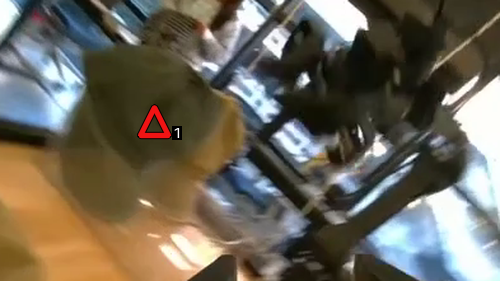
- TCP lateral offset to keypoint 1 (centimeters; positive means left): +11
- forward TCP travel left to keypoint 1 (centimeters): 37
